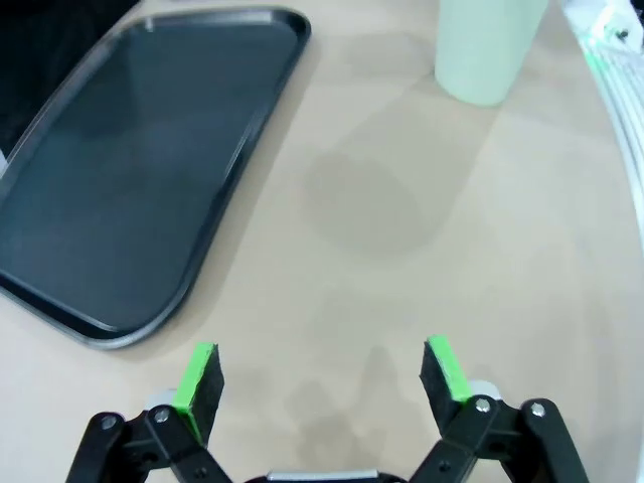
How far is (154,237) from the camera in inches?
8.79

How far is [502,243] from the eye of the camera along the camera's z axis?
0.687 feet

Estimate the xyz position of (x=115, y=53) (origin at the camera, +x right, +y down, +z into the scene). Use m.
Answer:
(-0.243, -0.229, 0.337)

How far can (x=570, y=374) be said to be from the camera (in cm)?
16.9

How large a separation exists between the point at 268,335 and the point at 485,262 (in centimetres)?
13.4

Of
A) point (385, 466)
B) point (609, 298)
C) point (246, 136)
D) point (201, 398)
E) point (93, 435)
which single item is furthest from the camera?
point (246, 136)

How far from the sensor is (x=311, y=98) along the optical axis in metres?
0.27

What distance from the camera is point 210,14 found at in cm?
33.5

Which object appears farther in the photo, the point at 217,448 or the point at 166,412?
the point at 217,448

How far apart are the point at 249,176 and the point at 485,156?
0.17 m

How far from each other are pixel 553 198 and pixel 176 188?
26.8 centimetres

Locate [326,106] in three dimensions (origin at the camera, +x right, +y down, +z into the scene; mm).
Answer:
(4, -110, 268)

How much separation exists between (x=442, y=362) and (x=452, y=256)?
0.353ft

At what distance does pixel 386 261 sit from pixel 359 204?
4.2 cm

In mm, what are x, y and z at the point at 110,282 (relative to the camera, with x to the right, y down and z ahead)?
(-138, 22, 211)

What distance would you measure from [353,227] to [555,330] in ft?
0.46

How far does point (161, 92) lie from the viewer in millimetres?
290

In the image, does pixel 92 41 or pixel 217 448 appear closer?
pixel 217 448

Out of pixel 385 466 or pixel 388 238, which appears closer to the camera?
pixel 385 466

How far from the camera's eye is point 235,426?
17.3cm

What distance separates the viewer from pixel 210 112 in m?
0.27

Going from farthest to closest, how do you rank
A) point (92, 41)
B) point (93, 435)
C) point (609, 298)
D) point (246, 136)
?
point (92, 41) → point (246, 136) → point (609, 298) → point (93, 435)

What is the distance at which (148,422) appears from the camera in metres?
0.09
